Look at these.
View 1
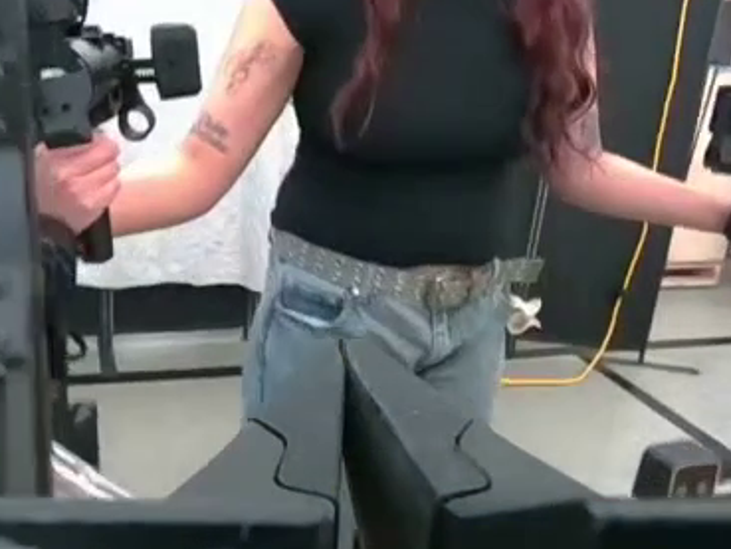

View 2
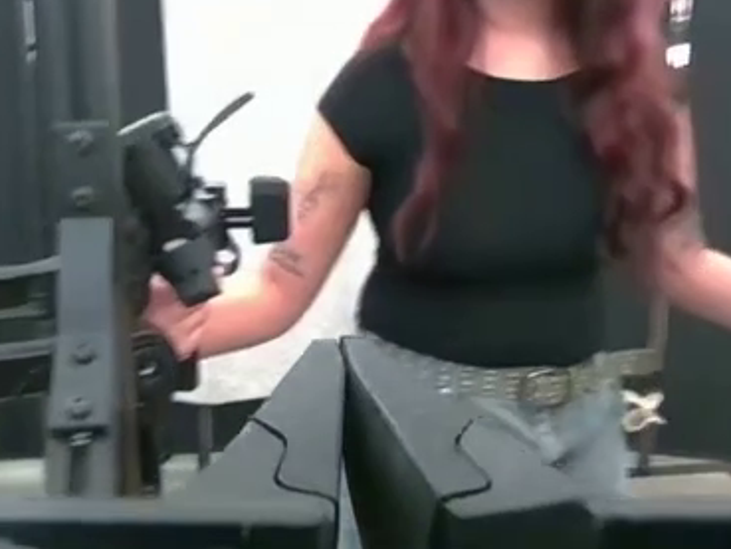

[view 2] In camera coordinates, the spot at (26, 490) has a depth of 2.17 m.
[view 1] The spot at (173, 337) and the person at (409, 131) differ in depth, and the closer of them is the person at (409, 131).
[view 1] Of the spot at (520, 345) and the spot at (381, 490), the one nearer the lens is the spot at (381, 490).
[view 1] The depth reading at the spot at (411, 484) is 0.07 m.
